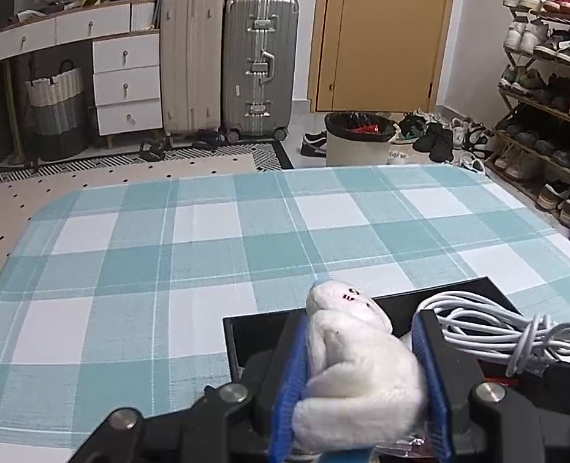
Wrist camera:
Input: What depth would a depth sensor at the camera report for the spot at pixel (259, 448) in metres? Use a full sentence.
Output: The spot at pixel (259, 448) sits 0.07 m from the camera.
Input: How far does the camera sit from the spot at pixel (114, 21) in metres? Use a full sentence.
Output: Measured from the camera, the spot at pixel (114, 21) is 1.42 m away.
Input: Along the viewing direction, how far away is the spot at pixel (130, 40) in metres? Use a full sentence.
Output: The z-distance from the camera to the spot at pixel (130, 40) is 1.50 m.
Input: Measure the straight-line distance from the spot at pixel (130, 40) to the spot at pixel (114, 21). Use metres. Use a full sentence.
Output: The direct distance between the spot at pixel (130, 40) and the spot at pixel (114, 21) works out to 0.13 m.
Input: Does the spot at pixel (435, 143) sit beyond the 1 m mark from the camera? Answer yes or no.
Output: Yes.
Input: Tell me how far into the scene the spot at pixel (487, 458) sits, measured from the camera. Use metres. Use a full sentence.
Output: The distance between the camera and the spot at pixel (487, 458) comes out to 0.06 m.
